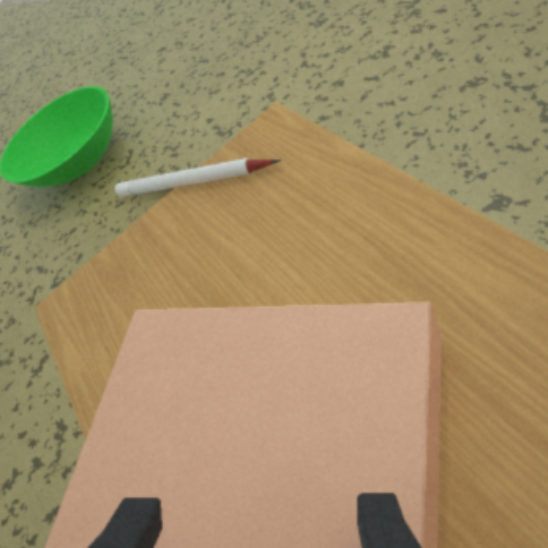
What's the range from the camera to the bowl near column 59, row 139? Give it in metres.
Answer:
About 0.402 metres
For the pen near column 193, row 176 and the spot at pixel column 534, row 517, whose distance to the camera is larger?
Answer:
The pen near column 193, row 176
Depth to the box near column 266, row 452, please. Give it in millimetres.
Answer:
About 156 millimetres
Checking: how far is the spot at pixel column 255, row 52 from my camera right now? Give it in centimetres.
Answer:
About 36.7 centimetres
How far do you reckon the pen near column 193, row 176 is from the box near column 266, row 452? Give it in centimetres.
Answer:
About 19.2 centimetres
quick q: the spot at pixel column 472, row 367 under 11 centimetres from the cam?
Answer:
No
